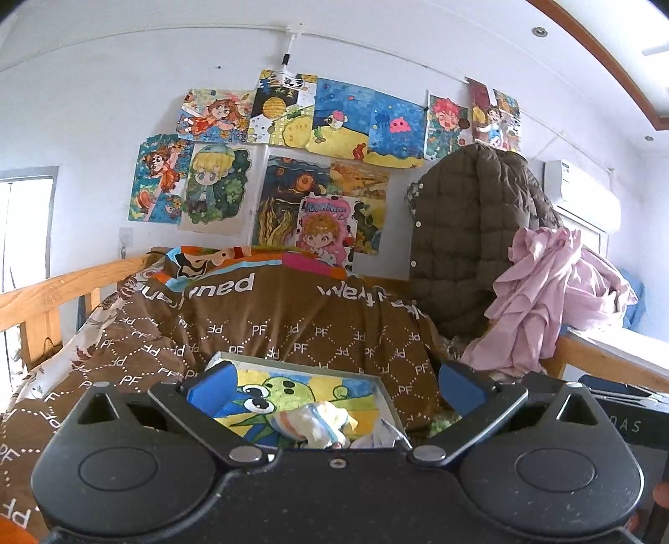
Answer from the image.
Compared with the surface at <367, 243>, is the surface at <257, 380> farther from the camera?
No
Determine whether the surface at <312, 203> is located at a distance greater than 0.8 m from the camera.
Yes
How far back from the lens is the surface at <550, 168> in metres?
1.41
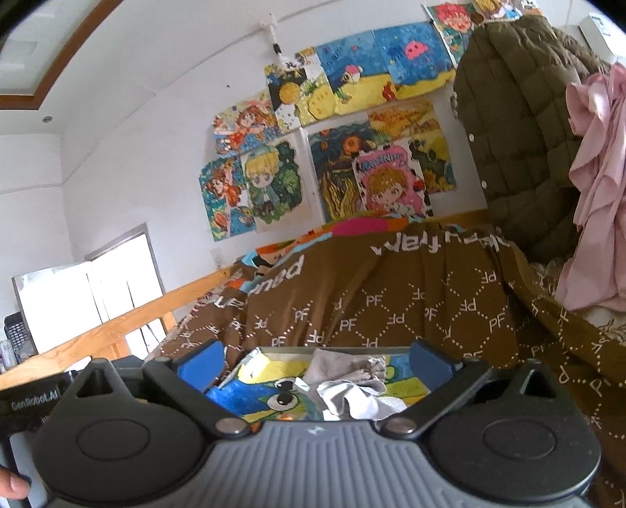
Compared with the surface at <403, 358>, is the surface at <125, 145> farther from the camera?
Yes
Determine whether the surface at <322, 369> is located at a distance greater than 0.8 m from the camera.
No
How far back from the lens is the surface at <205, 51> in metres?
1.10
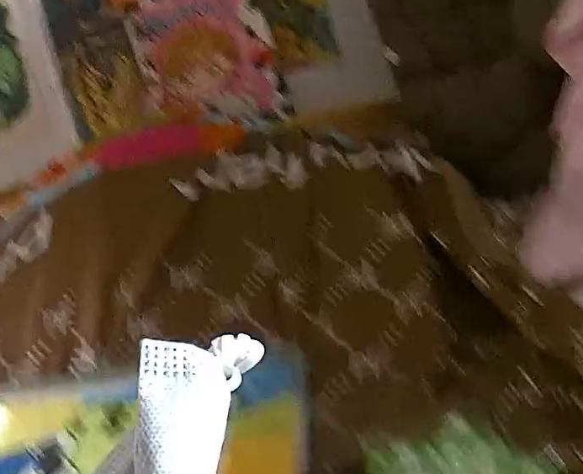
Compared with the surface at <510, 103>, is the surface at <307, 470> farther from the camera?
No
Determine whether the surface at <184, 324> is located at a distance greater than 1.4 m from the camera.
No
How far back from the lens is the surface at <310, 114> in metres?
1.20
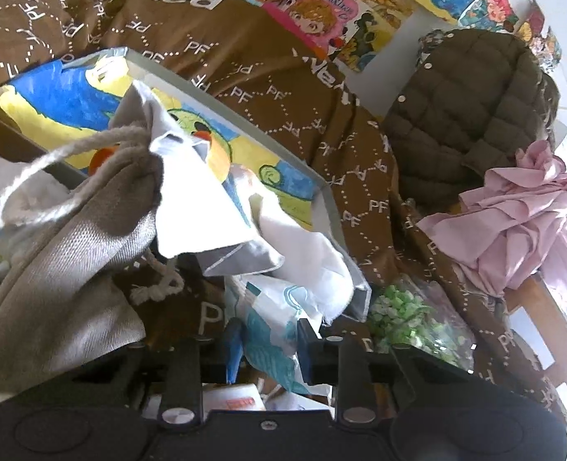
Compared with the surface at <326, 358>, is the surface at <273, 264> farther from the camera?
Yes
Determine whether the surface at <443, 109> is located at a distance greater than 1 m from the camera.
No
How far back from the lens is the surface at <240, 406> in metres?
0.12
